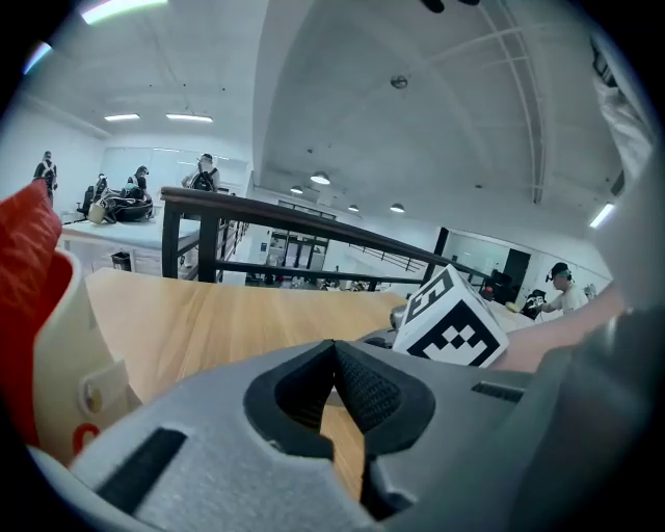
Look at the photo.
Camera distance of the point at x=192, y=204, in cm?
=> around 39.1 centimeters
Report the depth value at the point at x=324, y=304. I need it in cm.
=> around 48.4 centimeters
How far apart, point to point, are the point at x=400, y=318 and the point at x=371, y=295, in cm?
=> around 54.0 centimeters
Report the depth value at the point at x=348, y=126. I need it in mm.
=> around 2826 millimeters
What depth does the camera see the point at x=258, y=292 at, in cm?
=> around 44.1 centimeters
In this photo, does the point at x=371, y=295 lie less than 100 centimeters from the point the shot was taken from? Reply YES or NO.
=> YES
